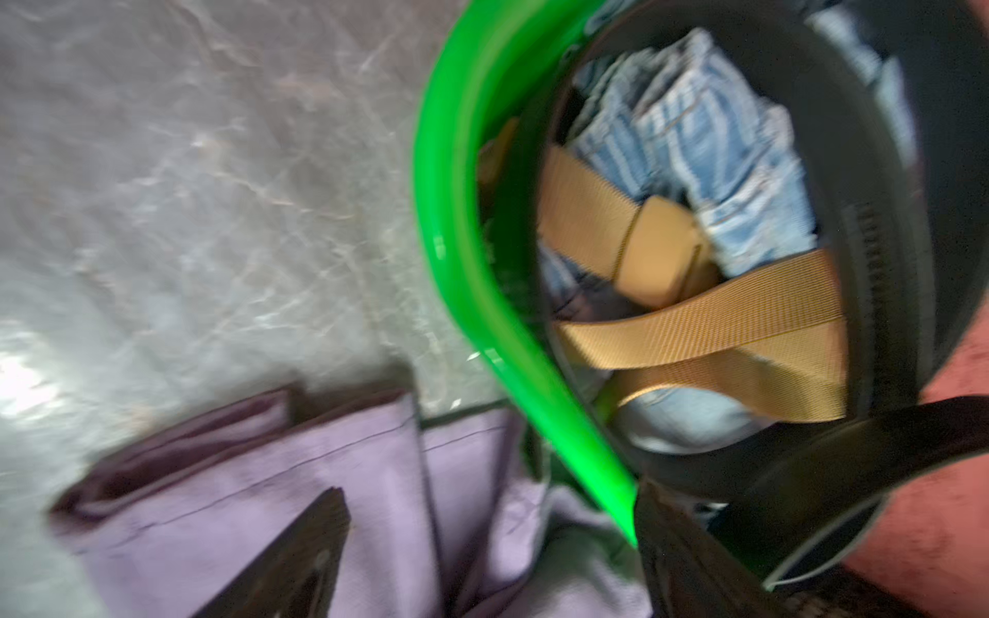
**How far away is the tan webbing belt at (x=750, y=342) from the hand's fingertips?**
16.6 centimetres

